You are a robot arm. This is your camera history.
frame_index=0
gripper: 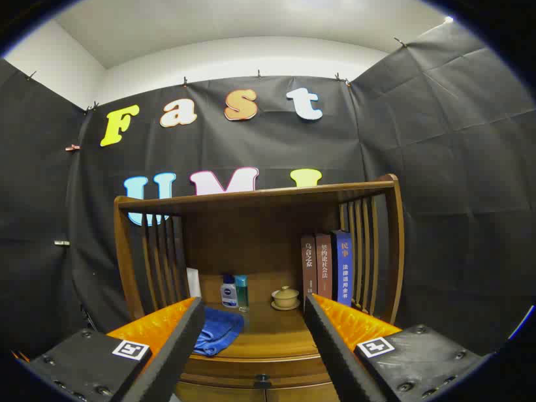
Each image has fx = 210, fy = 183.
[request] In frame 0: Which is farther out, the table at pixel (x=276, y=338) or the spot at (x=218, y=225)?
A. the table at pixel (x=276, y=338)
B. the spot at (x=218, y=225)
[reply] B. the spot at (x=218, y=225)
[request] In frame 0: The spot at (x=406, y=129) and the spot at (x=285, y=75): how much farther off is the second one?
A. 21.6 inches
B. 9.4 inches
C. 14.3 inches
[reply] C. 14.3 inches
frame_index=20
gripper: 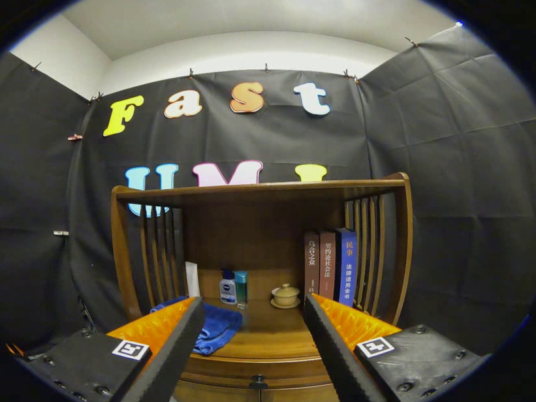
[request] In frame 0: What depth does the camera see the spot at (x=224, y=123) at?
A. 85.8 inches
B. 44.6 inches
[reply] B. 44.6 inches
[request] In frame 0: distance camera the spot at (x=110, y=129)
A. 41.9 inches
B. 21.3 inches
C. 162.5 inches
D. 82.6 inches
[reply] A. 41.9 inches
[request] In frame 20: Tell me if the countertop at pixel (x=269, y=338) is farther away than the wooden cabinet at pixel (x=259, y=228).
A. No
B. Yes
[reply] A. No
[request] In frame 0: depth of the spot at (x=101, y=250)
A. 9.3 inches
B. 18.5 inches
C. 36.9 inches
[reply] C. 36.9 inches
